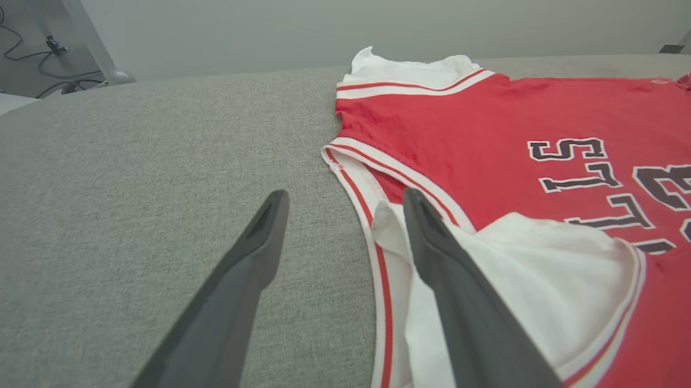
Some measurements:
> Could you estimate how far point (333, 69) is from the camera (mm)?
289 mm
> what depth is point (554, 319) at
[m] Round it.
0.14 m
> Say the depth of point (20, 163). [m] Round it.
0.19 m
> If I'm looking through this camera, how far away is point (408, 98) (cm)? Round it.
24 cm
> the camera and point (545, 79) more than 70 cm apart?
no
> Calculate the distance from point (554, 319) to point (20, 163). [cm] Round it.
35 cm
